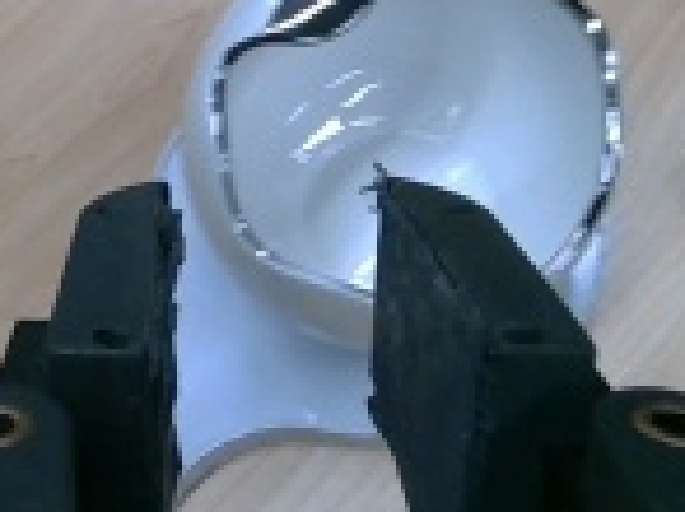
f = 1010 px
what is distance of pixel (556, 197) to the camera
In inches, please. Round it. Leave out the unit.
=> 13
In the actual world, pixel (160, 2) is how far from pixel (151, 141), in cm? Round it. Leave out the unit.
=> 7
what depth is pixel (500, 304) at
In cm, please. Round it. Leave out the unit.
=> 8
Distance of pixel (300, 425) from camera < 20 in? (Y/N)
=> Y
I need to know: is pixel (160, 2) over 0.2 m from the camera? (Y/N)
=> Y
